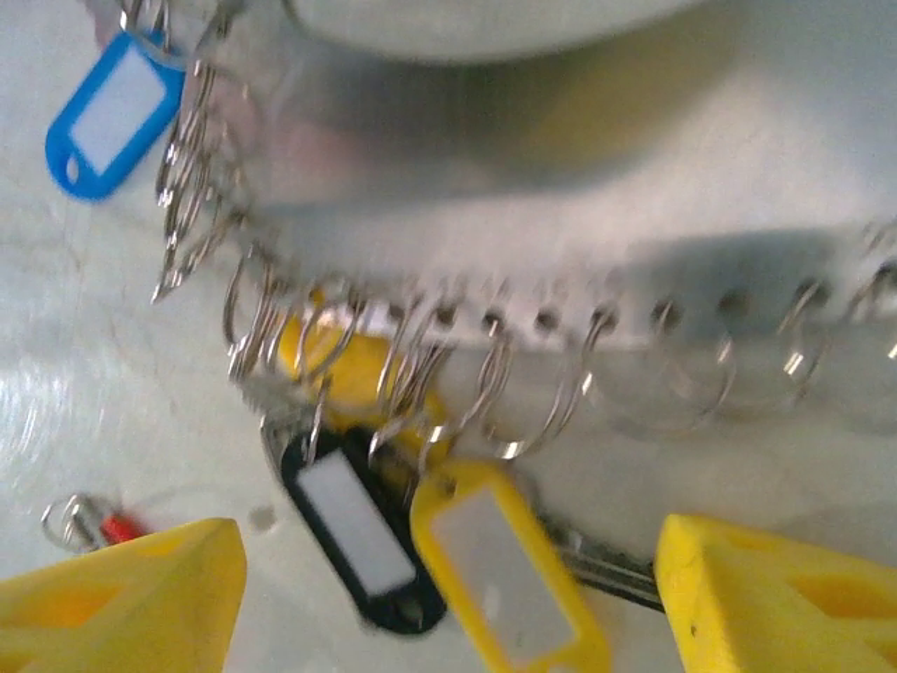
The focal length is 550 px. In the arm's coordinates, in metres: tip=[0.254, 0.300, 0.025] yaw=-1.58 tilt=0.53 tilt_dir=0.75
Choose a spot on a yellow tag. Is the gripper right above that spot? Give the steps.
Yellow tag: at (494, 564)
Spot straight below the gripper: (473, 519)
Error right in the picture ≈ 0.003 m
Error up in the picture ≈ -0.009 m
Picture right, in the arm's axes = (cos(yaw), sin(yaw)) = (cos(-1.58), sin(-1.58)) = (-0.009, -1.000)
Picture up, in the arm's axes = (-sin(yaw), cos(yaw)) = (1.000, -0.009)
Move = error right × picture right + error up × picture up = 0.003 × (-0.009, -1.000) + (-0.009) × (1.000, -0.009) = (-0.009, -0.003) m
Target = tip + move = (0.254, 0.300) + (-0.009, -0.003) = (0.245, 0.297) m
Length of the move = √((-0.009)² + (-0.003)²) = 0.009 m
Lined up (within 0.02 m)? 0.009 < 0.02, so yes
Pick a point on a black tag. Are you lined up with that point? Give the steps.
Black tag: at (356, 519)
Spot straight below the gripper: (473, 519)
Error right in the picture ≈ -0.027 m
Error up in the picture ≈ -0.005 m
Picture right, in the arm's axes = (cos(yaw), sin(yaw)) = (cos(-1.58), sin(-1.58)) = (-0.009, -1.000)
Picture up, in the arm's axes = (-sin(yaw), cos(yaw)) = (1.000, -0.009)
Move = error right × picture right + error up × picture up = -0.027 × (-0.009, -1.000) + (-0.005) × (1.000, -0.009) = (-0.005, 0.027) m
Target = tip + move = (0.254, 0.300) + (-0.005, 0.027) = (0.249, 0.327) m
Length of the move = √((-0.005)² + 0.027²) = 0.027 m
Lined up (within 0.02 m)? 0.027 ≥ 0.02, so no
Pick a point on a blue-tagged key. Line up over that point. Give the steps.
Blue-tagged key: at (126, 101)
Spot straight below the gripper: (473, 519)
Error right in the picture ≈ -0.091 m
Error up in the picture ≈ 0.090 m
Picture right, in the arm's axes = (cos(yaw), sin(yaw)) = (cos(-1.58), sin(-1.58)) = (-0.009, -1.000)
Picture up, in the arm's axes = (-sin(yaw), cos(yaw)) = (1.000, -0.009)
Move = error right × picture right + error up × picture up = -0.091 × (-0.009, -1.000) + 0.090 × (1.000, -0.009) = (0.091, 0.090) m
Target = tip + move = (0.254, 0.300) + (0.091, 0.090) = (0.345, 0.390) m
Length of the move = √(0.091² + 0.090²) = 0.128 m
Already lined up (within 0.02 m)? 0.128 ≥ 0.02, so no
